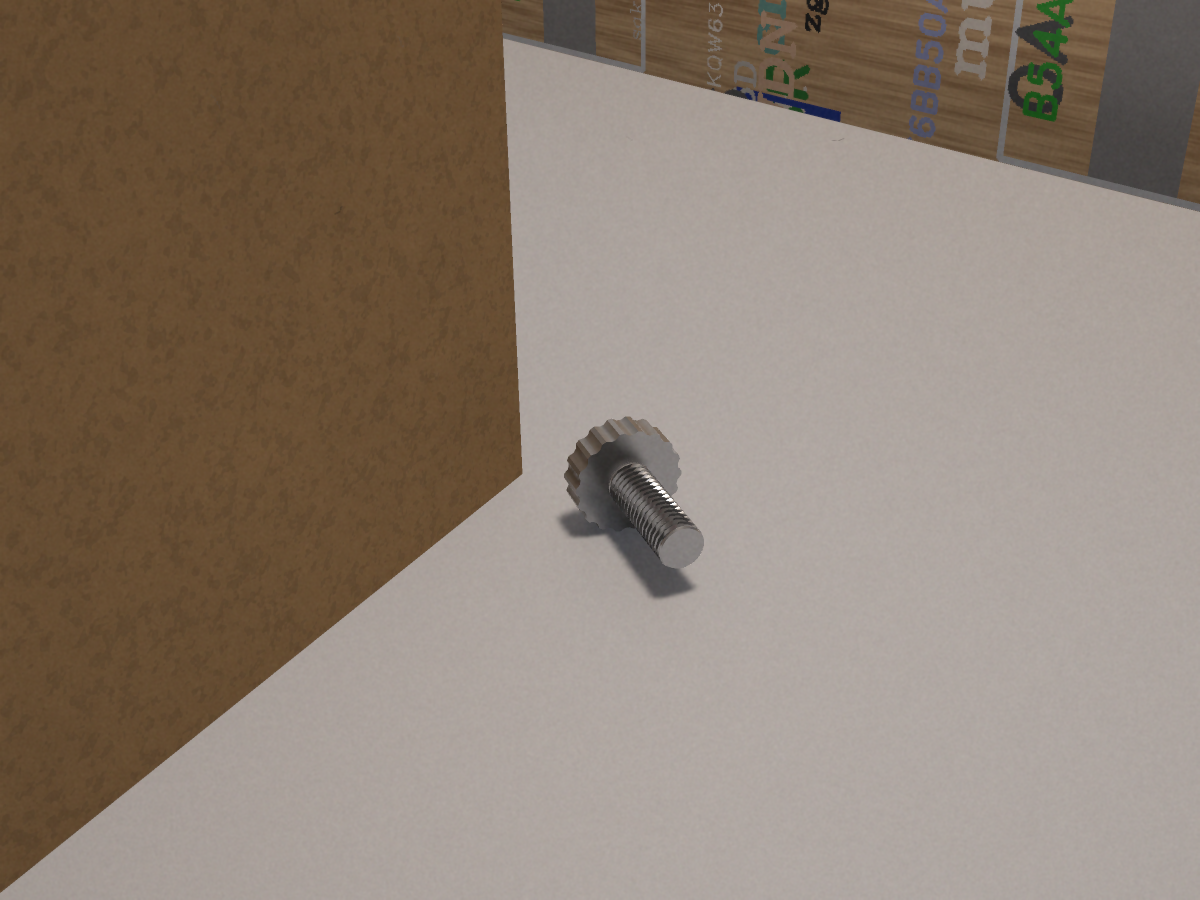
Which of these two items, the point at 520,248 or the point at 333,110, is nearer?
the point at 333,110

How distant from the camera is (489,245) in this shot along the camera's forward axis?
301mm

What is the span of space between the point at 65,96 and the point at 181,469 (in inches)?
2.53

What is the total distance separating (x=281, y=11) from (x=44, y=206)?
5.3cm

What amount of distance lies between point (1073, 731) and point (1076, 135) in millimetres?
351

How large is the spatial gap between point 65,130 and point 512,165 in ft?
1.052

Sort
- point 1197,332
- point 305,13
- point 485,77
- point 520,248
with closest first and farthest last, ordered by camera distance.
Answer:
point 305,13, point 485,77, point 1197,332, point 520,248

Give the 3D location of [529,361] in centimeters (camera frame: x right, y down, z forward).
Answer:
(-1.8, -2.3, 38.5)

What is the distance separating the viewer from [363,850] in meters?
0.237

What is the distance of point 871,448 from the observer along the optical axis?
34.5cm

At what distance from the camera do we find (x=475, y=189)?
0.957 feet

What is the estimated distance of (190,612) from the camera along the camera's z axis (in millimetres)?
251

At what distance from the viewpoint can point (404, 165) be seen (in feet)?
0.887

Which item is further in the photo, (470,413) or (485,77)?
(470,413)

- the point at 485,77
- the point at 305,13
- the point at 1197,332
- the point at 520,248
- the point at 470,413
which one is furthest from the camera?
the point at 520,248

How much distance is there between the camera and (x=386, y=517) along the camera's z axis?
0.966 ft

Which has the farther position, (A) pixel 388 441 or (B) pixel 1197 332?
(B) pixel 1197 332

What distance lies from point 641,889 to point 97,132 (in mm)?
138

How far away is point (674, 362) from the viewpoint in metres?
0.384

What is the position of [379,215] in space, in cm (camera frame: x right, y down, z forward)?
(-4.0, -4.3, 26.8)

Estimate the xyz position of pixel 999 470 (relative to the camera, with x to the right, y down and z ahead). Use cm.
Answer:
(9.1, 0.5, 33.5)

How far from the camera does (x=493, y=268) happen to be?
305 millimetres

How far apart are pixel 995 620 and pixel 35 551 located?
0.575 ft
